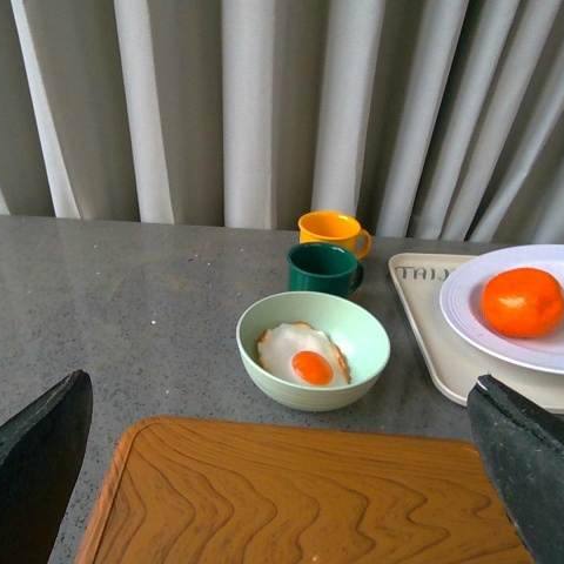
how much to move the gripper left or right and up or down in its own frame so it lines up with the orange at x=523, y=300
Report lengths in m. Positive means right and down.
[0.273, 0.167]
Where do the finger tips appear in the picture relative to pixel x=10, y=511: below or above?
above
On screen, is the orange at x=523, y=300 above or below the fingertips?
above
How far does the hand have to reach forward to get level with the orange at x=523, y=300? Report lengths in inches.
12.2
